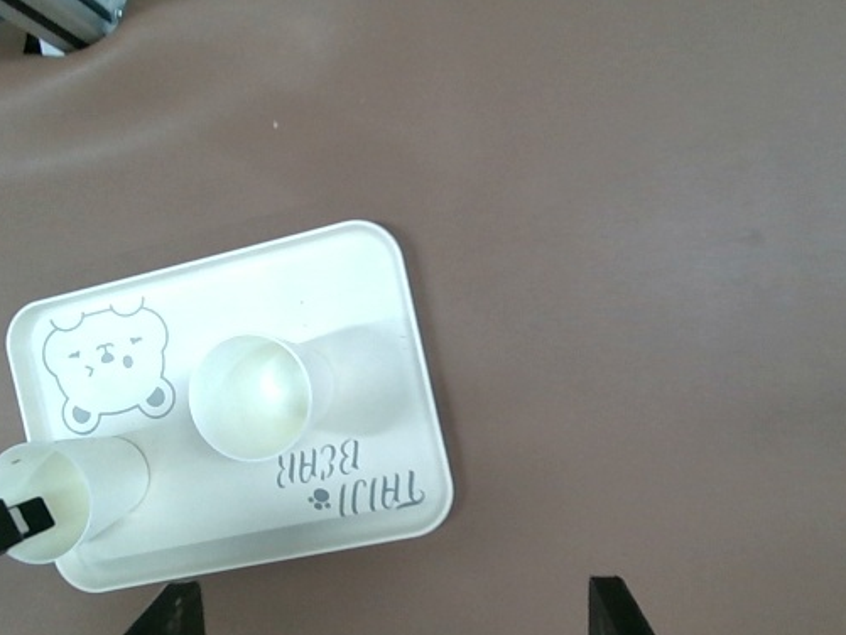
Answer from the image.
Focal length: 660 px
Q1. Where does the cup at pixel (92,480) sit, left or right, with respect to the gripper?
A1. left

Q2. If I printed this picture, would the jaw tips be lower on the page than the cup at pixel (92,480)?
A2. yes

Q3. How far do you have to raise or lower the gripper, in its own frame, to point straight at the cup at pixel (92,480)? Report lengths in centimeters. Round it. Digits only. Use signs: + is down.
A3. 5

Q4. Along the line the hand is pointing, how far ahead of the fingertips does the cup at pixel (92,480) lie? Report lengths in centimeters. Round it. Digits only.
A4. 25

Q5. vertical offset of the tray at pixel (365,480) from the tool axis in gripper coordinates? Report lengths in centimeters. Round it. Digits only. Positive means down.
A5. 6

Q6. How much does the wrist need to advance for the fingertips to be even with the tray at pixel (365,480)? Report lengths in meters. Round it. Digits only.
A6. 0.29

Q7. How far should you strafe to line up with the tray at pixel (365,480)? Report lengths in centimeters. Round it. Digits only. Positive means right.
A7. -4

